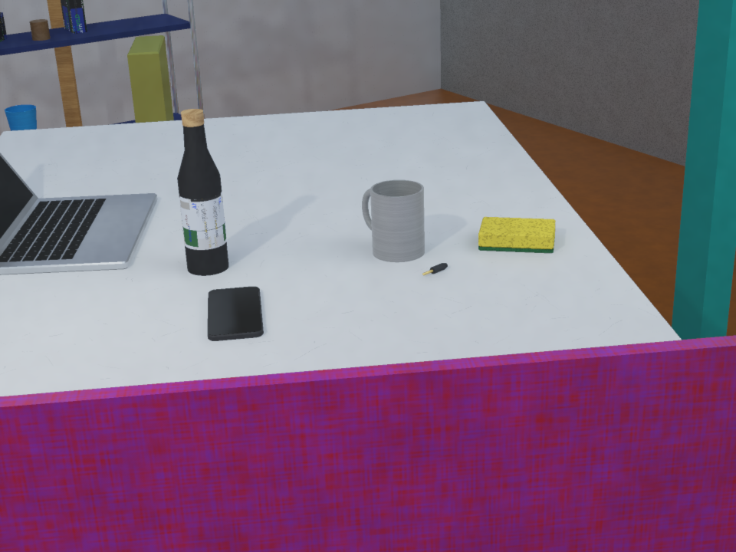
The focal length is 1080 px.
Can you estimate how far the sponge at (517, 234) is from the phone at (234, 313)?
a: 44 cm
b: 78 cm
c: 140 cm
a: 44 cm
please estimate depth for the surface at (525, 251)
a: 288 cm
b: 157 cm
b: 157 cm
In this photo, does the sponge at (517, 234) lie less than 300 cm from the point the shot was taken from?
a: Yes
b: No
a: Yes
how far away is the phone at (234, 313) from the camera in this shot
a: 80 cm
b: 140 cm
b: 140 cm
